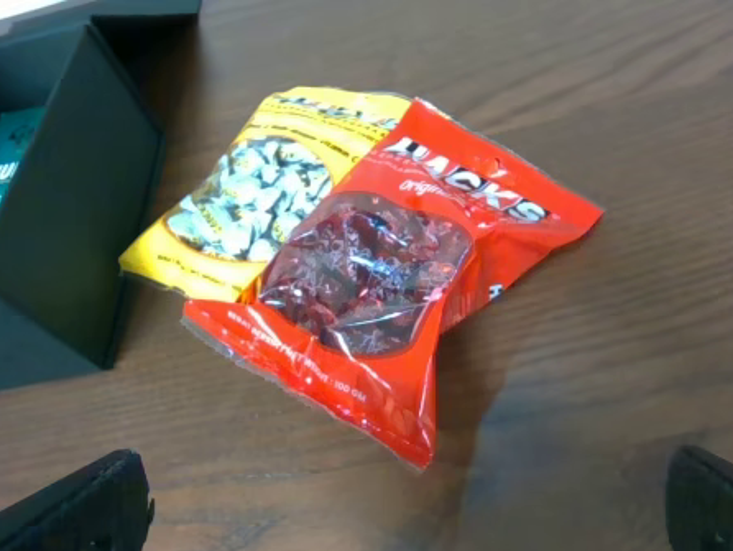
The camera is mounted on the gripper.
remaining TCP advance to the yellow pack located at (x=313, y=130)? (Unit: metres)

0.224 metres

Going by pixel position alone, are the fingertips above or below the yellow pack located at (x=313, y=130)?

below

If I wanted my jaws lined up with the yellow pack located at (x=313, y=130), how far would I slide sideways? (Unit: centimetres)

left 4.7 centimetres

